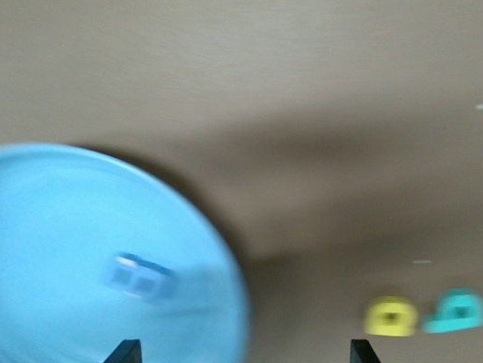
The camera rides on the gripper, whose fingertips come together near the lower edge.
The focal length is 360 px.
(1) Estimate the sideways and vertical offset of the blue plate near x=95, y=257 from the gripper's line of sight. (Unit: centimetres) Return JSON. Count left and down as positive.
Solution: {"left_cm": 9.6, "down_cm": -3.1}
(2) The blue plate: how far in front of the fingers, along the direction the hand points (centimetres)? Return JSON.
Solution: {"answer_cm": 5.3}
